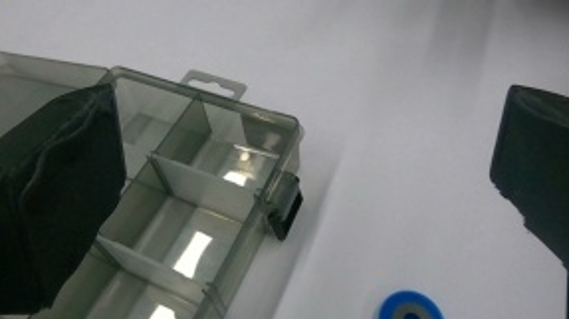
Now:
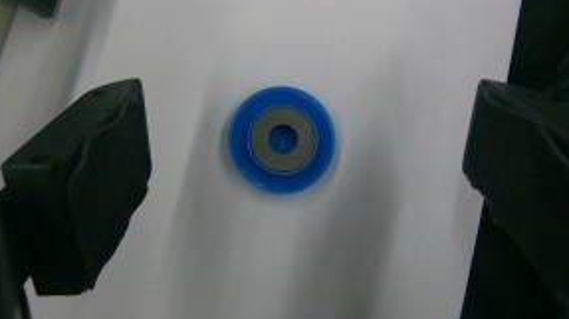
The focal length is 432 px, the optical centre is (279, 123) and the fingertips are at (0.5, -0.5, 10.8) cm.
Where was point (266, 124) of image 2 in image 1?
[400, 312]
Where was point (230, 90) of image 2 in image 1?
[379, 292]
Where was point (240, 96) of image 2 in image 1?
[385, 294]
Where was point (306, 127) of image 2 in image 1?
[426, 317]
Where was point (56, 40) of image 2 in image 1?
[281, 255]
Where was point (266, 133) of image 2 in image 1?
[401, 318]
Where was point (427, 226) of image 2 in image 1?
out of view
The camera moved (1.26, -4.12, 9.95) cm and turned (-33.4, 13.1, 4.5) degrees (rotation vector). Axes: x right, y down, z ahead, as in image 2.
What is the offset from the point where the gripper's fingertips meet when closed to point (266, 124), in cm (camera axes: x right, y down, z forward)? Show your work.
Match in image 1: (400, 312)
Lens distortion: small
Without the rotation = (400, 312) rotated by (33.4, -13.1, -4.5) degrees = (295, 41)
Shift in y = 41 - 124 = -83 px
Pixels from centre = 41 - 123 = -82 px
Depth = (focal length * move down - pixels from centre * move ahead) / shift = (432 * (-4.12) - (-82) * 9.95) / (-83) = (-1779.84 - (-815.9)) / (-83) = -963.94 / (-83) = 11.6 cm
Right of the camera = (x - centre x) * depth / focal length = (266 - 279) * 11.6 / 432 = -0.3 cm
Down from the camera = (y - centre y) * depth / focal length = (124 - 123) * 11.6 / 432 = 0.0 cm
Offset = (right, down, depth) - fingertips = (-0.3, 0.0, 11.6) - (0.5, -0.5, 10.8) = (-0.8, 0.5, 0.8) cm
Between the fingers? maybe
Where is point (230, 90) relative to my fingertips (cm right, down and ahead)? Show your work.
Match in image 1: (379, 292)
Lens distortion: small
Without the rotation = (379, 292) rotated by (33.4, -13.1, -4.5) degrees = (276, 25)
Shift in y = 25 - 90 = -65 px
Pixels from centre = 25 - 123 = -98 px
Depth = (focal length * move down - pixels from centre * move ahead) / shift = (432 * (-4.12) - (-98) * 9.95) / (-65) = (-1779.84 - (-975.1)) / (-65) = -804.74 / (-65) = 12.4 cm
Right of the camera = (x - centre x) * depth / focal length = (230 - 279) * 12.4 / 432 = -1.4 cm
Down from the camera = (y - centre y) * depth / focal length = (90 - 123) * 12.4 / 432 = -0.9 cm
Offset = (right, down, depth) - fingertips = (-1.4, -0.9, 12.4) - (0.5, -0.5, 10.8) = (-1.9, -0.4, 1.6) cm
Between the fingers? no
